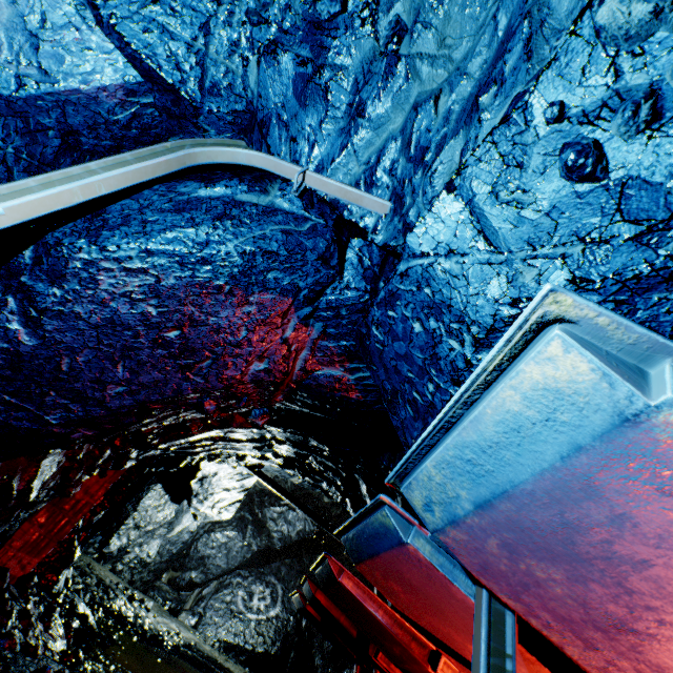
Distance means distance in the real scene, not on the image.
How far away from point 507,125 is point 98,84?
265cm

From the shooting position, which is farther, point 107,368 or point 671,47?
point 107,368

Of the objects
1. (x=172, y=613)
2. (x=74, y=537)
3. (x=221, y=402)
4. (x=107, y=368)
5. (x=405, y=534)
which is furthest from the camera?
(x=172, y=613)

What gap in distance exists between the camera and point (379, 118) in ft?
7.88

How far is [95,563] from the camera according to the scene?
10414 mm

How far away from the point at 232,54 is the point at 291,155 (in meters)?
0.76

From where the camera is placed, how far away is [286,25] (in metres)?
2.33

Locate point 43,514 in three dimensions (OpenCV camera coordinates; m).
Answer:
(-4.25, 2.58, 4.88)

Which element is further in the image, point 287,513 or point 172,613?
point 287,513

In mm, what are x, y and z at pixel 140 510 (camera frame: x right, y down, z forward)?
(-6980, 6194, 11977)

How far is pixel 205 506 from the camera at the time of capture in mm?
11344

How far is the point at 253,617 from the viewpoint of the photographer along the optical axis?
43.7 ft

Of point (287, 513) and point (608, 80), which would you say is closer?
point (608, 80)

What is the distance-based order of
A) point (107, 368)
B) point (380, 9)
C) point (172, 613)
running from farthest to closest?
point (172, 613)
point (107, 368)
point (380, 9)

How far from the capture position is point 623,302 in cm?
107

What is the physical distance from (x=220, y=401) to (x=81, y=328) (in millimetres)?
1253

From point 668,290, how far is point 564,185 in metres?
0.47

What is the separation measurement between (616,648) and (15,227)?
161 inches

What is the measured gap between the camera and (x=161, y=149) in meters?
2.52

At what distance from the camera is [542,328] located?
1.11 meters

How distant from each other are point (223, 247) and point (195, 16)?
151cm

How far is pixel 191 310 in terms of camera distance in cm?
263

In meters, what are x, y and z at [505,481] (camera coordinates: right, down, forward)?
(0.72, 0.61, 1.43)
